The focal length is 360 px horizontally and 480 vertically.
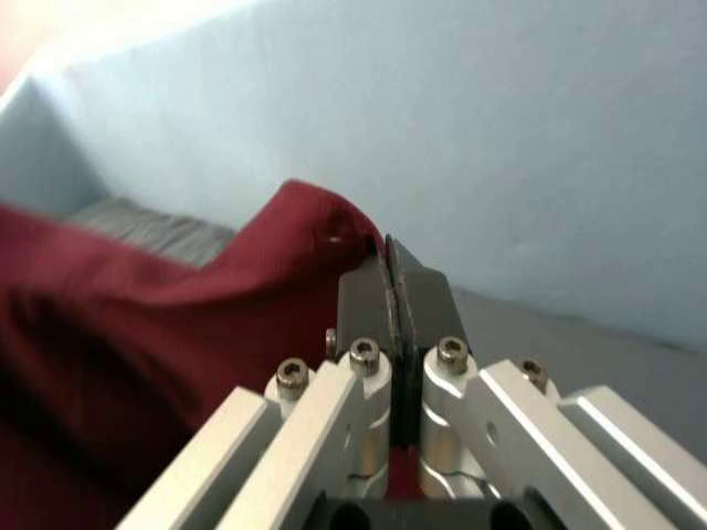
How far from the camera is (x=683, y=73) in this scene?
0.292 m

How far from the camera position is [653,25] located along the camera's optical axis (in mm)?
290

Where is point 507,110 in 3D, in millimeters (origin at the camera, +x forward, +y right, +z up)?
(384, 170, 126)

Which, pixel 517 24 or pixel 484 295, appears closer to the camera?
pixel 517 24

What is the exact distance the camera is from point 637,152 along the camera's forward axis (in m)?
0.331

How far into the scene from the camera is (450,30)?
1.250ft

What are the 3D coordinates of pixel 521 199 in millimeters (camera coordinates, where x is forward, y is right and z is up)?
(414, 200, 59)

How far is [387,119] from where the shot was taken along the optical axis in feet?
1.555

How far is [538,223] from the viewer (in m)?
0.415

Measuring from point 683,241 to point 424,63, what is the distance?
11.44 inches

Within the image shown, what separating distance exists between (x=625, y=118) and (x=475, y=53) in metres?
0.147

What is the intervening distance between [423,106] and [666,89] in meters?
0.227

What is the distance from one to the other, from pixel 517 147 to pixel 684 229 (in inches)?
6.32

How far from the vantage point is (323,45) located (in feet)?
1.567

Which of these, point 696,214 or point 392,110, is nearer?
point 696,214

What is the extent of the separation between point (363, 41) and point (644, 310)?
0.394m

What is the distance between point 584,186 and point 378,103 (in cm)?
25.1

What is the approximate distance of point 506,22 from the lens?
1.143ft

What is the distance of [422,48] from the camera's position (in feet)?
1.334

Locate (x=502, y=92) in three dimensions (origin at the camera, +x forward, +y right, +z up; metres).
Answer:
(0.379, 0.162, 0.140)
